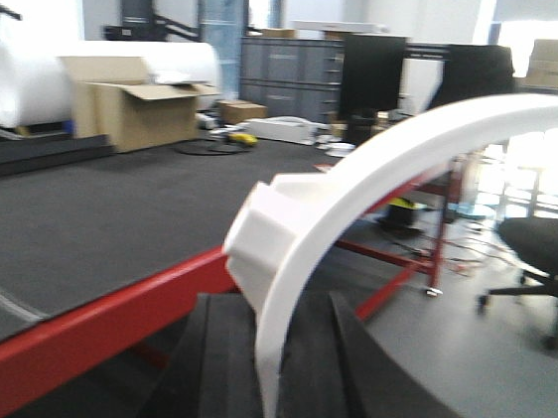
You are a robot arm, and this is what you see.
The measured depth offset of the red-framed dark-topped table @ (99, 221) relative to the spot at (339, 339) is 93.6 cm.
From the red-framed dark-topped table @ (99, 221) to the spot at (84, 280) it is 24.3 cm.
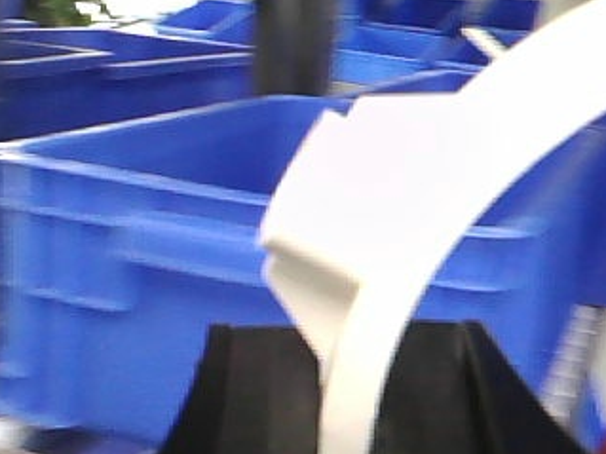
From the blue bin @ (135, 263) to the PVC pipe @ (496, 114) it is 42.4 cm.
